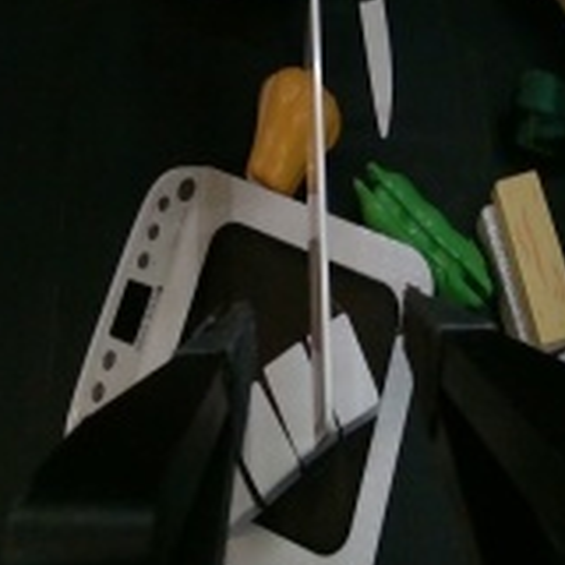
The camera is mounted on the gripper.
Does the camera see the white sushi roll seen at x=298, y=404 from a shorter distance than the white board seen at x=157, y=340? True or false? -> True.
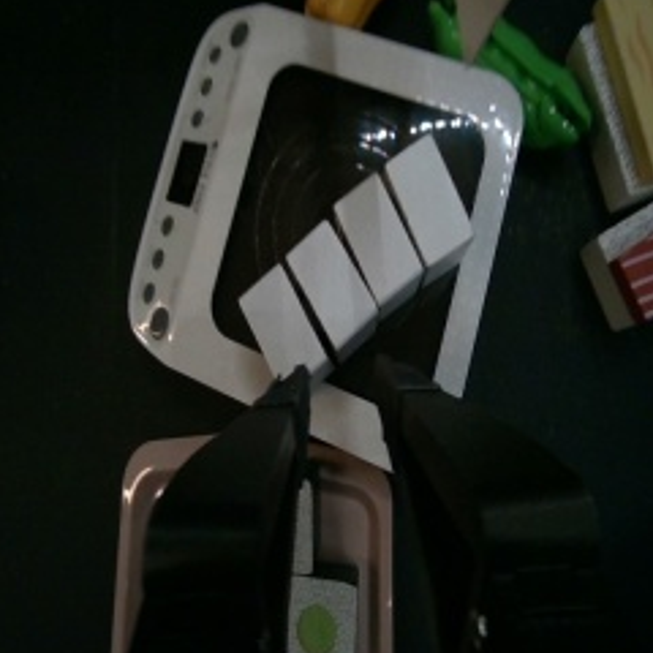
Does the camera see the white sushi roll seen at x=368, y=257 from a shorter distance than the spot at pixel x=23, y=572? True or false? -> True.
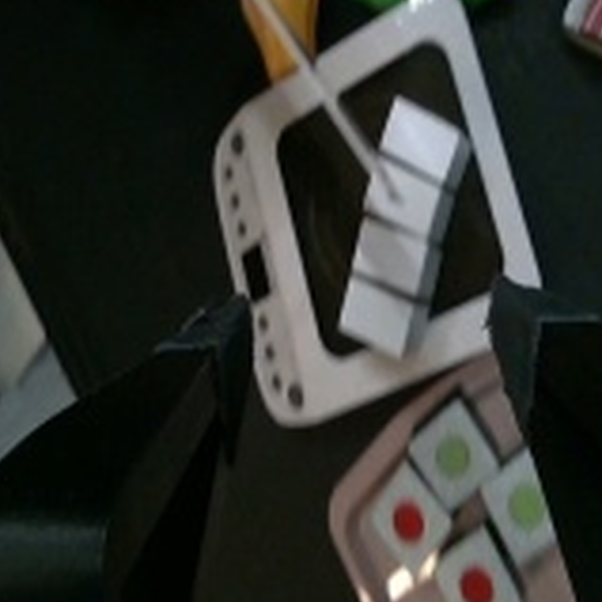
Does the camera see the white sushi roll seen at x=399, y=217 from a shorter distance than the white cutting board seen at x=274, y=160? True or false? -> True.
